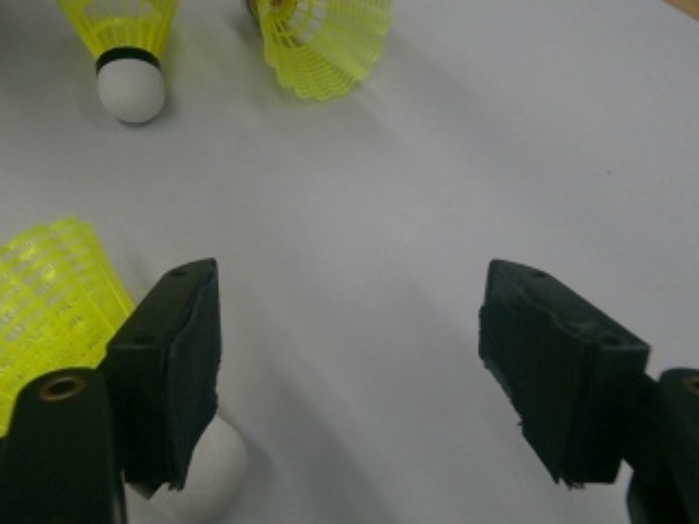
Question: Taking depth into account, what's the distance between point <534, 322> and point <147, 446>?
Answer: about 0.066 meters

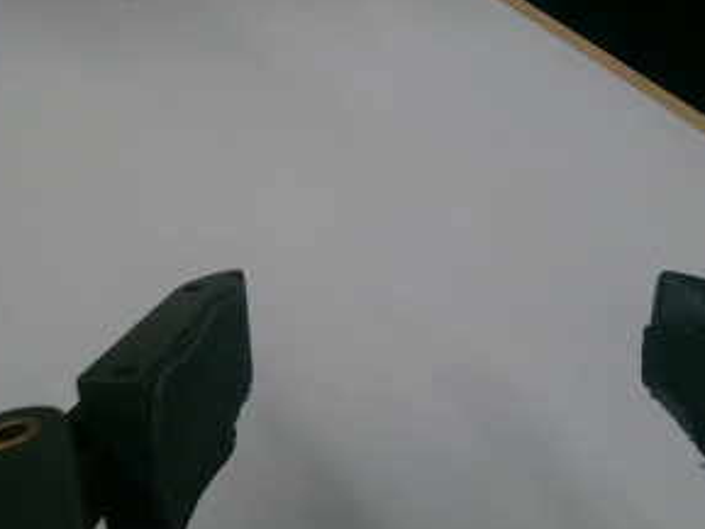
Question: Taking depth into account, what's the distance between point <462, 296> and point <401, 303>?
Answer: about 0.025 meters

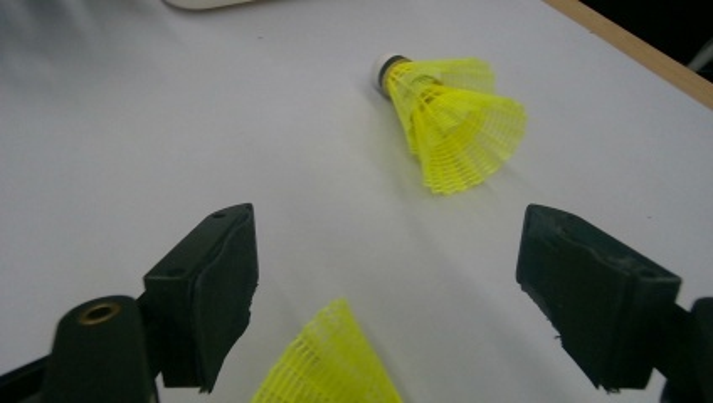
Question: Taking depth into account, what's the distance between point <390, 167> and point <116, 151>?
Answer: about 0.156 meters

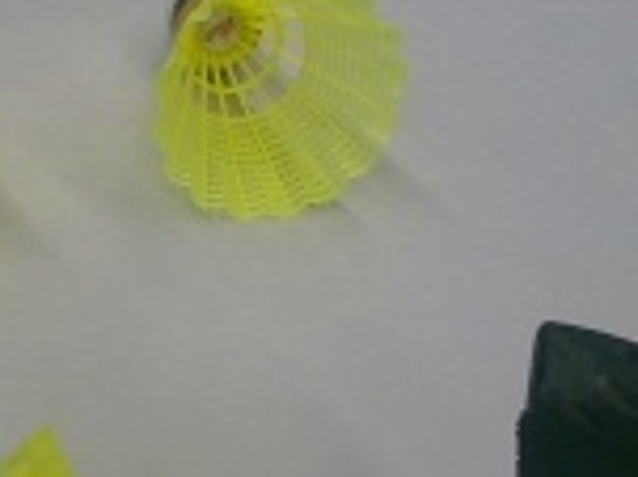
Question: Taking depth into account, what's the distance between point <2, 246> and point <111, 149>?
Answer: about 0.046 meters

